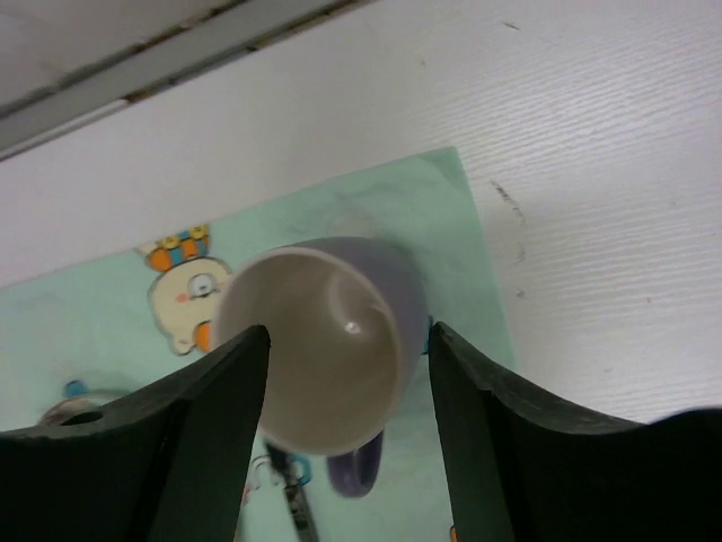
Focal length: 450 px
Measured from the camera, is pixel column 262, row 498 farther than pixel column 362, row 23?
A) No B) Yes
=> B)
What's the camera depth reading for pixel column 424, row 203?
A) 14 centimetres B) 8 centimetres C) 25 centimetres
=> C)
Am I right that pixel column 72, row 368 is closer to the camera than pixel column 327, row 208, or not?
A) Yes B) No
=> B)
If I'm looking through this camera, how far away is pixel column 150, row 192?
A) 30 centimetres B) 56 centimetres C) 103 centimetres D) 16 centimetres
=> A)
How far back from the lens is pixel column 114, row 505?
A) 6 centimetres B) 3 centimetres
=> A)
